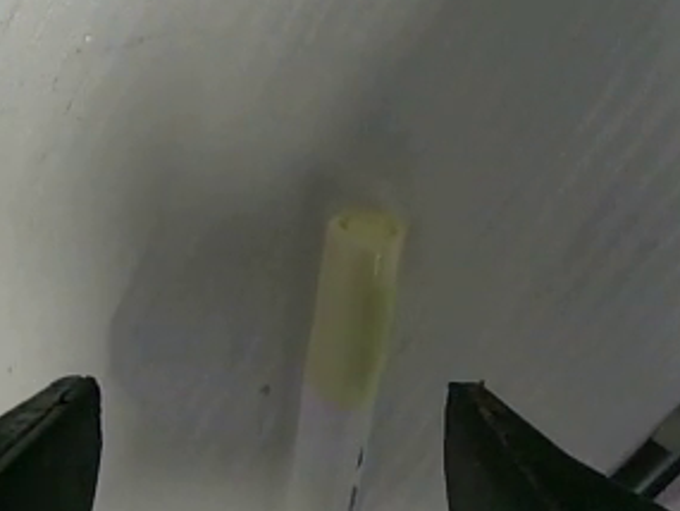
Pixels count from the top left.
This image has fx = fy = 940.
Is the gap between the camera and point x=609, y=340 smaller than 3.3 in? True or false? false
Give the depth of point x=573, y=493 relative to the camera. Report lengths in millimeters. around 96 mm
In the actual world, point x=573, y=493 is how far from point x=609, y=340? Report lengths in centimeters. around 7 cm
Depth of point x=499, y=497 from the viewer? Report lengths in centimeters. around 10 cm
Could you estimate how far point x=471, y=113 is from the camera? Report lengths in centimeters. around 14 cm
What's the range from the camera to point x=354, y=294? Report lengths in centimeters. around 15 cm
